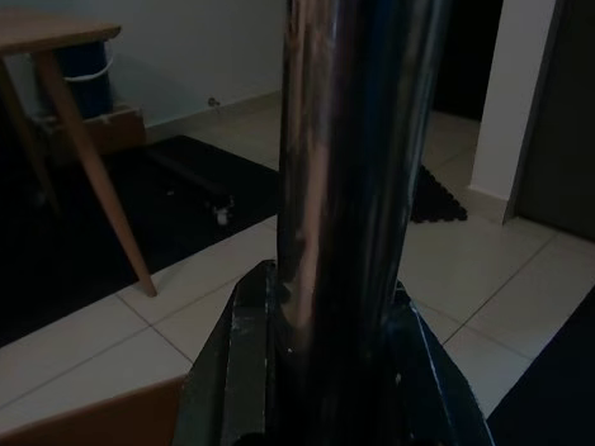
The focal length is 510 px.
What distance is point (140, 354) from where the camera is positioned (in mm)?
1036

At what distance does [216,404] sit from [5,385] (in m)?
1.099

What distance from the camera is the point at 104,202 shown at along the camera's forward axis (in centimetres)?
106.7

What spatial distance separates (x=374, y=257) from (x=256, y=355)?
0.072ft

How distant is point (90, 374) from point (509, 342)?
860 mm

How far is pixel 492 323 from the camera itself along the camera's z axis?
3.643 feet

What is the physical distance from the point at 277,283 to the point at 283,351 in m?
0.010

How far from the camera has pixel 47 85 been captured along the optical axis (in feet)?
3.123

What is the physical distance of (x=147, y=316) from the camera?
3.729 feet

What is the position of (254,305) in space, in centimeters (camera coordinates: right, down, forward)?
(-0.7, 1.3, 7.9)

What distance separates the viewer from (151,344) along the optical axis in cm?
106.2

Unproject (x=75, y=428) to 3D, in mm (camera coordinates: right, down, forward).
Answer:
(-341, 317, 754)

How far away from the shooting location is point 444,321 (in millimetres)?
1120

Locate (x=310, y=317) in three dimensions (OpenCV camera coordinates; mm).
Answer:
(2, 13, 69)

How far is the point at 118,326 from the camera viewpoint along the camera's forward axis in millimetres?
1108

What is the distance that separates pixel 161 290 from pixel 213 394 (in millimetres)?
1202

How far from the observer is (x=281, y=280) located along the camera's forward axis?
7.1 centimetres
